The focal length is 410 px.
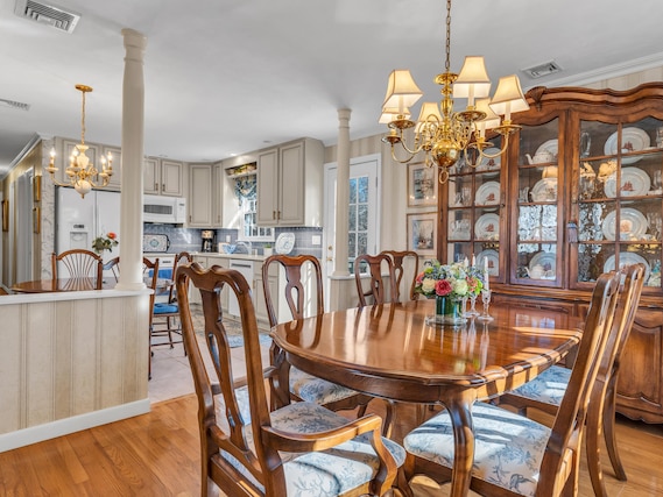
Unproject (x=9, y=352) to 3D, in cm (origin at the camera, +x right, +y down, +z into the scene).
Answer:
(-172, 55, 223)

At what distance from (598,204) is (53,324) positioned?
3484 mm

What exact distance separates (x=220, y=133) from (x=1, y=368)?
11.6 feet

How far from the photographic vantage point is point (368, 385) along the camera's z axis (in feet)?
4.09

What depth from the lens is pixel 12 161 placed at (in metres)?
7.27

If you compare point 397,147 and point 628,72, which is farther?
point 397,147

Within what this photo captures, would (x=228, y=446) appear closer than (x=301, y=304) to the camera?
Yes

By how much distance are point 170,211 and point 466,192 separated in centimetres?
497

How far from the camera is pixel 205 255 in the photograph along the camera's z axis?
21.5 ft

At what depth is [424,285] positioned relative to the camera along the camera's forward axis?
1.85 m

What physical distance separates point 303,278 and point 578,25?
3.88 meters

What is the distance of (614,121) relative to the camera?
259 centimetres

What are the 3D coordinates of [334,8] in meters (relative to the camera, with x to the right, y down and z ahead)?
(0.02, -1.34, 2.26)

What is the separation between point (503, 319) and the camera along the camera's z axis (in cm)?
204

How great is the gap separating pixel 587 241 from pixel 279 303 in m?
3.53

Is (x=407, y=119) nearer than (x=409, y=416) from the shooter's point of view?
Yes

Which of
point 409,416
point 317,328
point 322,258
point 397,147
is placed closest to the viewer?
point 317,328

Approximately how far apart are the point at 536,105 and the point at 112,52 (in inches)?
119

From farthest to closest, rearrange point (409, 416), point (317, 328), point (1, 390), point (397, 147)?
1. point (397, 147)
2. point (409, 416)
3. point (1, 390)
4. point (317, 328)

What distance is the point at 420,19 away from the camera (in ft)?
7.65

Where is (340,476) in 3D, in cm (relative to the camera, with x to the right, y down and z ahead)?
(3, 65, 115)

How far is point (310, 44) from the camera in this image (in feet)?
8.86

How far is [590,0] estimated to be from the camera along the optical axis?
6.88ft
